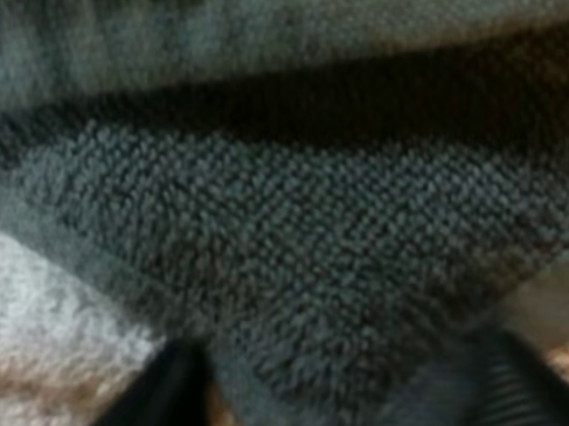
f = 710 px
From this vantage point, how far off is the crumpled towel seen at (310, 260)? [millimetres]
112 millimetres, roughly.

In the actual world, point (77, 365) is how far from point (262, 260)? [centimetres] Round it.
Roughly 4 centimetres.

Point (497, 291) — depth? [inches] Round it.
I'd say 4 inches.

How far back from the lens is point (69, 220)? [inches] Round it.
I'd say 4 inches.

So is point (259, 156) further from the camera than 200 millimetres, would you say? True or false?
False

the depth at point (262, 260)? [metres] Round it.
Close to 0.11 metres.

